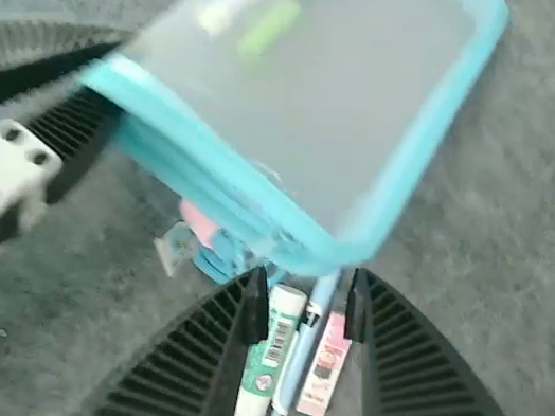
(1) how far away is the blue pen near column 300, row 356 from the camera in this shot
Give it in centimeters.
Solution: 27.1 centimeters
(2) what is distance of the glue stick near column 263, row 362 to the camera
Give it in centimeters.
Solution: 26.7 centimeters
(3) The pink eraser near column 325, row 366: more than 21 centimeters from the lens or not?
Solution: yes
(4) Does point column 139, row 266 appear closer to the camera than point column 25, row 80 in this picture?
Solution: no
(5) Now find how far the pink eraser near column 325, row 366 is from the blue pen near column 300, row 356. Give it in centimeters.
Solution: 1.6 centimeters
(6) Which one is closer to the lens, point column 18, row 34 or point column 300, row 278, in this image?
Solution: point column 18, row 34
